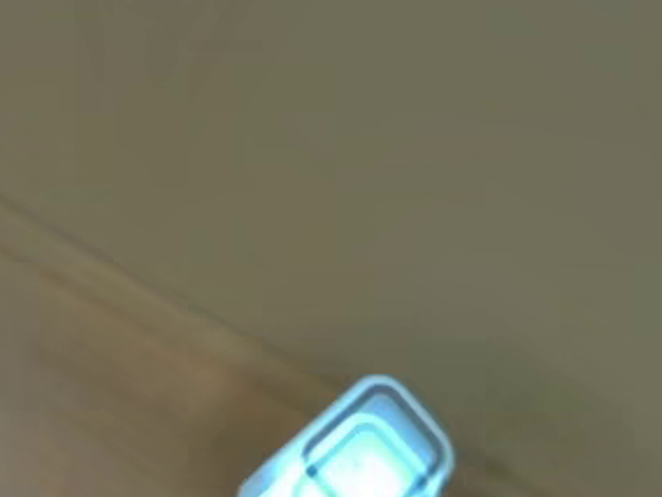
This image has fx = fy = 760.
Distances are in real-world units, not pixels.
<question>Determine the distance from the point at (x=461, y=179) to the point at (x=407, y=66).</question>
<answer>79 millimeters.</answer>
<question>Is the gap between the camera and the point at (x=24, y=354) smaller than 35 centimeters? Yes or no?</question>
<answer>No.</answer>
